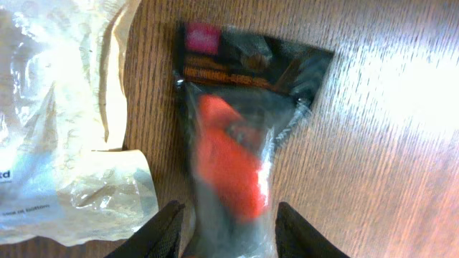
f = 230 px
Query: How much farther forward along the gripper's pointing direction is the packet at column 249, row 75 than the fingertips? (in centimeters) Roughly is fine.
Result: 6cm.
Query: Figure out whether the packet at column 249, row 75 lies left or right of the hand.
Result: Right.
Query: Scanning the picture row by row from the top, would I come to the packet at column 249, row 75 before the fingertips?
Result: Yes.
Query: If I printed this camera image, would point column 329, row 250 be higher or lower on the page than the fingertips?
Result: Lower.
